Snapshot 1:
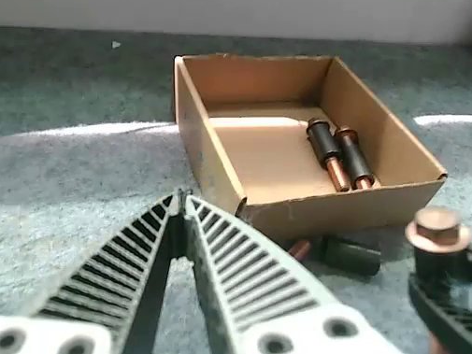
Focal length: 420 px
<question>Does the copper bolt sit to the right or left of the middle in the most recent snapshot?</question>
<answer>right</answer>
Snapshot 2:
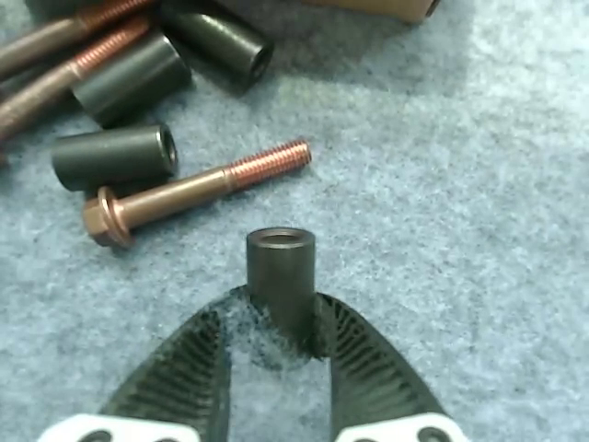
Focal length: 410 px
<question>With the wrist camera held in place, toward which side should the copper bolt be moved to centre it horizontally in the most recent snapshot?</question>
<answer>right</answer>
